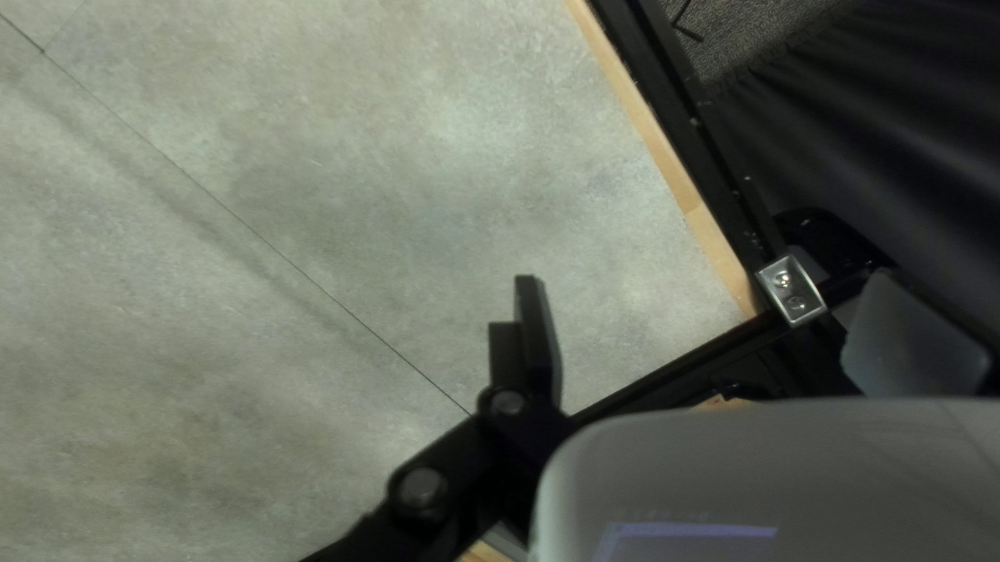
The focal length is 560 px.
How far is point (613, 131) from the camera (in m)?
0.239
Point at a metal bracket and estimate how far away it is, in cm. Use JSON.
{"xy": [789, 288], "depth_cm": 28.2}
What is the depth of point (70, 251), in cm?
25.7
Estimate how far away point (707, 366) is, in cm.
30.1
